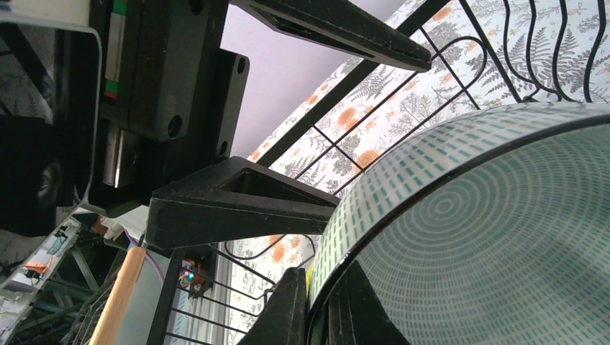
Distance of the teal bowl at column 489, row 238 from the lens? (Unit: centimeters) about 12.2 cm
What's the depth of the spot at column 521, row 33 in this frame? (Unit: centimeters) about 38.1 cm
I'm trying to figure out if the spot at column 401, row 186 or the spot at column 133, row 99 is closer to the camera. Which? the spot at column 401, row 186
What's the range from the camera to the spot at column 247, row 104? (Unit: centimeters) about 80.7 cm
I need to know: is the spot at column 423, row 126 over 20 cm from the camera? yes
